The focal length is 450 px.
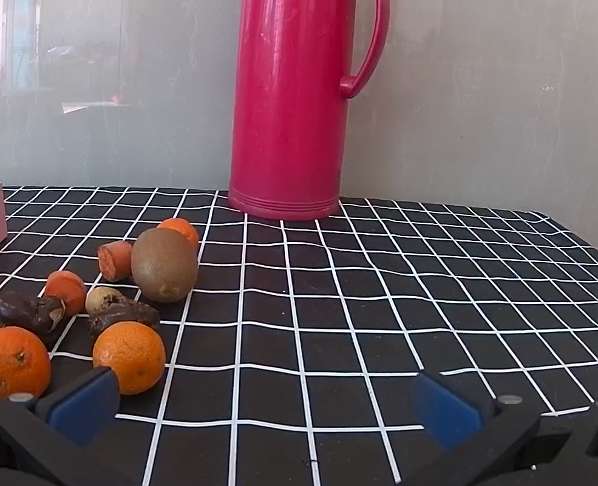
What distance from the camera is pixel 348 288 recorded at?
0.359 meters

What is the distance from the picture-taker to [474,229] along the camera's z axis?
52.7 cm

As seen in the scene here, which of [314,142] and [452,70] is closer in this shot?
[314,142]

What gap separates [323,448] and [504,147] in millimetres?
555

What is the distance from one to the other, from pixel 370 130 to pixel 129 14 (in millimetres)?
355

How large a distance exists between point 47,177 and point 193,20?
0.299 meters

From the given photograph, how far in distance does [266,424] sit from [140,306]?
9.9 cm

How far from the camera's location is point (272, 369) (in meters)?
0.255

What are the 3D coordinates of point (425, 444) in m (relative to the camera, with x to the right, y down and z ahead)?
(0.066, 0.101, 0.208)

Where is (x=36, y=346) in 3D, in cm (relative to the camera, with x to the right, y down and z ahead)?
(-13.2, 5.2, 19.7)

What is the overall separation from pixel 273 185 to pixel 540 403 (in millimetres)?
342

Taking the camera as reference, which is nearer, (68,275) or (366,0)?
(68,275)

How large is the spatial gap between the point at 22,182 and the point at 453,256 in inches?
22.90

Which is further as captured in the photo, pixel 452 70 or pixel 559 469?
pixel 452 70

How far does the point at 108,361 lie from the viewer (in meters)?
0.205

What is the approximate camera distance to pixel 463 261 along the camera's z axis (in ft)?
1.431

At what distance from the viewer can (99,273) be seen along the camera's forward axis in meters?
0.341

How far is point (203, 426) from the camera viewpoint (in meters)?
0.207

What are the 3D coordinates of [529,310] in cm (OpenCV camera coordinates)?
(19.9, 5.5, 35.1)

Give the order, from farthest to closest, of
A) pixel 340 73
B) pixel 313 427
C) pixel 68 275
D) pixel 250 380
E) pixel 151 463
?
1. pixel 340 73
2. pixel 68 275
3. pixel 250 380
4. pixel 313 427
5. pixel 151 463

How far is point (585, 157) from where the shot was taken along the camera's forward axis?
62.4cm

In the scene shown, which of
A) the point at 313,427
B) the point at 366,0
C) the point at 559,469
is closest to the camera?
the point at 559,469

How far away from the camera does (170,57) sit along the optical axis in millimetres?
533
